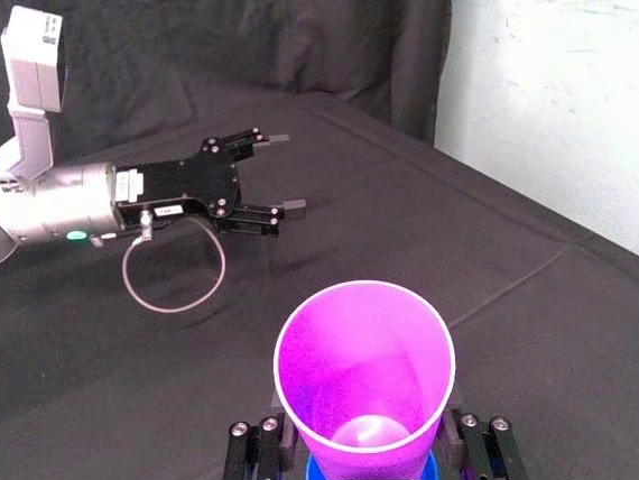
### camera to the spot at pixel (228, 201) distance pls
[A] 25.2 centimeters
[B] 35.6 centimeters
[B]

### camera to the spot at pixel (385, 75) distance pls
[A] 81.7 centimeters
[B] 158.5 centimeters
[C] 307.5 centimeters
[A]

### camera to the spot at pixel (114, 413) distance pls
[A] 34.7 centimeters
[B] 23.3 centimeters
[A]

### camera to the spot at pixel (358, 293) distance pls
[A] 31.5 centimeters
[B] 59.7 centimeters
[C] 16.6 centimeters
[C]

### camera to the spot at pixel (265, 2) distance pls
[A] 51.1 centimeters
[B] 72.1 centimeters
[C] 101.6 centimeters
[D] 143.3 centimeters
[B]

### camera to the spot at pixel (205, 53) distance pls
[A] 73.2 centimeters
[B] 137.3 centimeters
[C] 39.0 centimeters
[A]

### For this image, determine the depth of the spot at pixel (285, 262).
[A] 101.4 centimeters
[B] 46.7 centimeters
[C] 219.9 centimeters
[B]

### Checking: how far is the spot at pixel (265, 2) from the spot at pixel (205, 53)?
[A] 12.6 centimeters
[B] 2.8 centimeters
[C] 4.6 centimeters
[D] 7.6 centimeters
[A]

